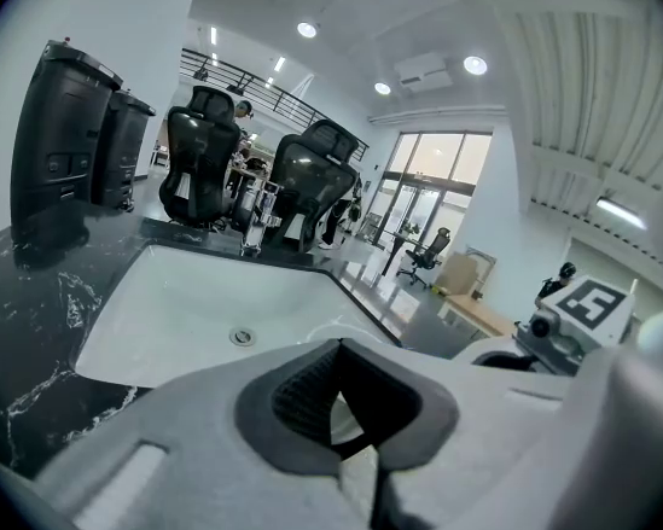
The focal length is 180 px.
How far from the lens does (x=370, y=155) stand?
579.3 cm

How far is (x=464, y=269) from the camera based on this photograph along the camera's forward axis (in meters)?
3.457

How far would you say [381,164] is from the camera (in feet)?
19.508

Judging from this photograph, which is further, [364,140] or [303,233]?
[364,140]

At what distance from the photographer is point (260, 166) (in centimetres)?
217.7

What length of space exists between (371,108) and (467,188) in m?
4.372

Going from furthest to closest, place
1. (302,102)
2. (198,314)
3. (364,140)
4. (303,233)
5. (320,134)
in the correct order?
(364,140)
(302,102)
(303,233)
(320,134)
(198,314)

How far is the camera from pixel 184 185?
2.865ft

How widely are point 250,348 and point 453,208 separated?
537.9 cm

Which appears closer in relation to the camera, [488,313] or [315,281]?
[315,281]

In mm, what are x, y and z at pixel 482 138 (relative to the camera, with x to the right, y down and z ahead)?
(4142, -3456, 3407)

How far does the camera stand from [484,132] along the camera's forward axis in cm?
332.4

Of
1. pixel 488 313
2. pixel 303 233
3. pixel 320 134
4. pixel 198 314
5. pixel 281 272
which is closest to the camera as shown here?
pixel 198 314

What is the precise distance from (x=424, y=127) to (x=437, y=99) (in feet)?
3.316

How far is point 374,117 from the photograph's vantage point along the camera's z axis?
5.054 m

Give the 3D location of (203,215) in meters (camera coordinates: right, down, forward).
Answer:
(-0.819, -0.305, 1.009)

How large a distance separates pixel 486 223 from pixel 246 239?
15.330 feet

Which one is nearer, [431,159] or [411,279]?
[411,279]

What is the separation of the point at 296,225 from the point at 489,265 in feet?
13.458

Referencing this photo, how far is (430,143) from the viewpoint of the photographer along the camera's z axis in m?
4.579

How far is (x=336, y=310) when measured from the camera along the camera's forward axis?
43.2cm

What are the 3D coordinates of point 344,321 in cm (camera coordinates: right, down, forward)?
(2.9, 12.9, 40.5)

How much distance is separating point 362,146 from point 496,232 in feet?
15.688
